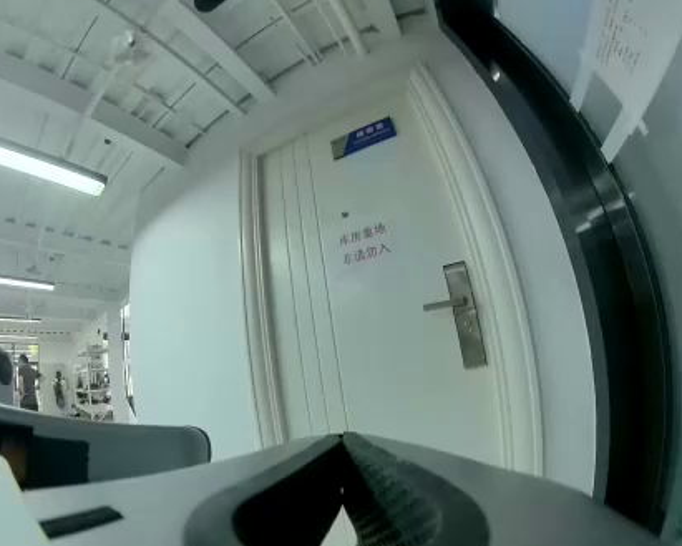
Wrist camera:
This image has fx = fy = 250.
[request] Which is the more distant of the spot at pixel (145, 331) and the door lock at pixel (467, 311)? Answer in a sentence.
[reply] Between the door lock at pixel (467, 311) and the spot at pixel (145, 331), the one that lies farther from the camera is the spot at pixel (145, 331).
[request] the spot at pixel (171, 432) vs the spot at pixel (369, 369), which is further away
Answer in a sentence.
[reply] Comparing how far the spot at pixel (171, 432) and the spot at pixel (369, 369) are from the camera, the farther is the spot at pixel (369, 369).
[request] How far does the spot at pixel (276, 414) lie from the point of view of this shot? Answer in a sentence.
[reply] Relative to the camera, the spot at pixel (276, 414) sits at a depth of 0.928 m.
